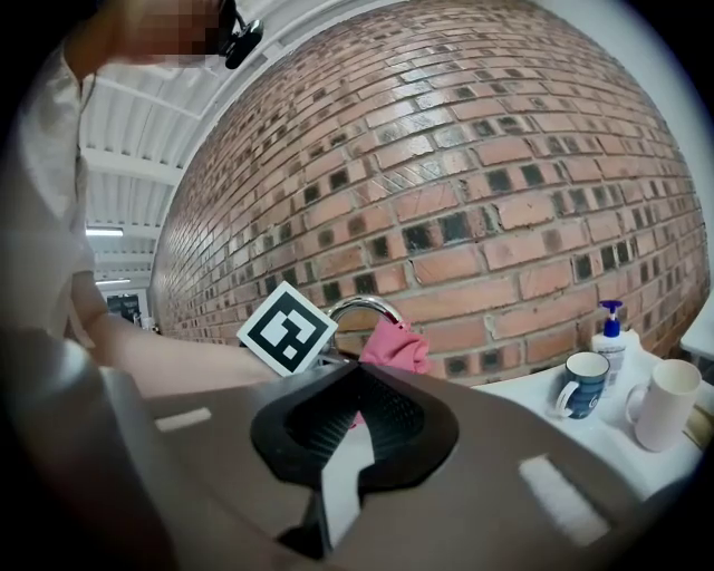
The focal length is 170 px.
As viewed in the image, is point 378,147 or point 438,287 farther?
point 378,147

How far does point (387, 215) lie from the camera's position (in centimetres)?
30.2

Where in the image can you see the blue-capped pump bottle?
[608, 336]

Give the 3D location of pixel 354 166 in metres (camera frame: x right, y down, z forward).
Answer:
(-0.011, -0.250, 0.323)

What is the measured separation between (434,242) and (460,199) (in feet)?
0.297

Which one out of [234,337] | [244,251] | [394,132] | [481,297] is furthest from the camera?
[234,337]

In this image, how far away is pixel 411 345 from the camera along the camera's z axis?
193mm

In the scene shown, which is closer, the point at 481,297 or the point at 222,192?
the point at 481,297

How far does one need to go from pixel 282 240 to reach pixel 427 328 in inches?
15.60

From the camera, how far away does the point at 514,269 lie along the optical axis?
0.719 ft

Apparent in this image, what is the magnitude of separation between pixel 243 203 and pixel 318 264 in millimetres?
407

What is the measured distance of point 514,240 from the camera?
0.216m

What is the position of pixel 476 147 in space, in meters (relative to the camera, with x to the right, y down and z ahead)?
(0.217, -0.249, 0.224)

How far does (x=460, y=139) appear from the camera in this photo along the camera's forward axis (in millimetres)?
234

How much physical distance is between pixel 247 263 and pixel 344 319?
15.08 inches

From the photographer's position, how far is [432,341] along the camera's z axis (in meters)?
0.280

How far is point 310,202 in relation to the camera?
370 millimetres

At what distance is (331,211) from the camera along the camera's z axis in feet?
1.144
